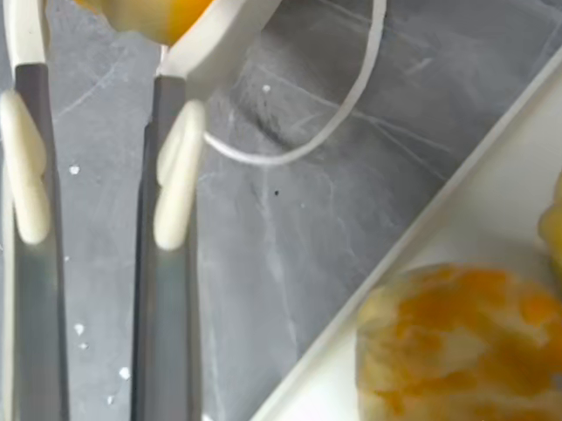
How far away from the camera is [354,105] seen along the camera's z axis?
266 mm

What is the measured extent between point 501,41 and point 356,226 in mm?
89

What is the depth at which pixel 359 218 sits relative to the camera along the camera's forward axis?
0.255m

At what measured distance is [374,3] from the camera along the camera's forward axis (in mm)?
274

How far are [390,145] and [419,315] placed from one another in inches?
3.18

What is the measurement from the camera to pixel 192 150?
0.085 metres

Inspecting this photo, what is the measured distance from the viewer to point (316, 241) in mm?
253

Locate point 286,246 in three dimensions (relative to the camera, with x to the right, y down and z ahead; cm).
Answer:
(0.0, 1.4, 25.3)

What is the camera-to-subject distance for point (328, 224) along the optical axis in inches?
10.04

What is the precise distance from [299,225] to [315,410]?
0.067m

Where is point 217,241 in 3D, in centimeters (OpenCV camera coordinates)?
(-2.8, 1.2, 25.4)

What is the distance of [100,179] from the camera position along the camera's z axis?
0.862 ft

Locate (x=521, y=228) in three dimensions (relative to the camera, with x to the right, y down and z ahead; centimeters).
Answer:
(8.0, 0.6, 24.8)

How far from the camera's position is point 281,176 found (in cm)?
26.0

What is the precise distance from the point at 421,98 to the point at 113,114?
13.0 centimetres

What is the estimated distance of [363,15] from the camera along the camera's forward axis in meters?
0.276
